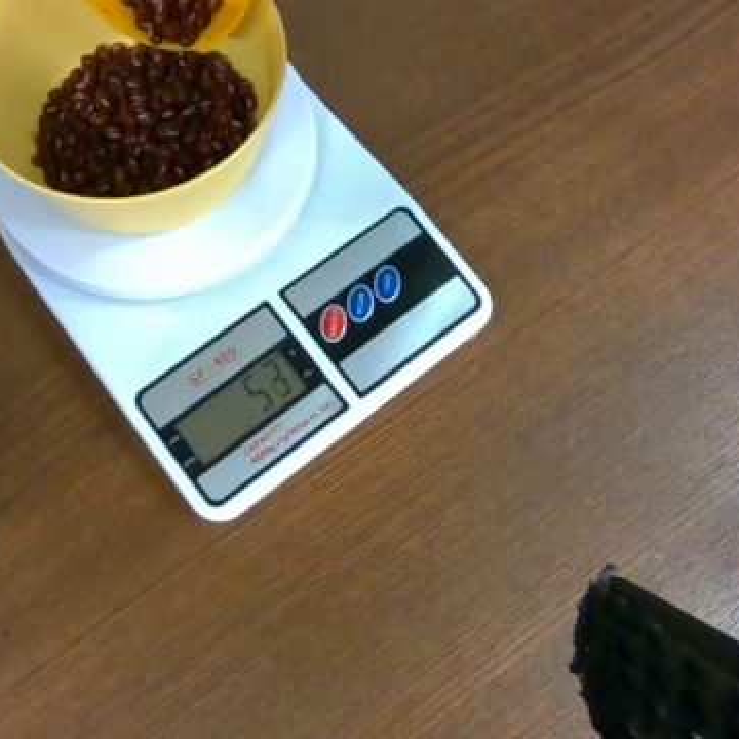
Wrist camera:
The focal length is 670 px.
Query: To center the gripper on the pale-yellow bowl at (27, 37), go left or right?
Result: Left.
Query: Tell me how far the end effector's fingertips are from the white scale at (257, 321). Give it in cm.
Result: 18.9 cm.
Query: Does the extended centerline of the gripper come within 3 cm of the display at (265, 389)?
Result: No.
Query: How far forward until the jaws are level with the display at (265, 389) (cm)?
Result: 17.0 cm.
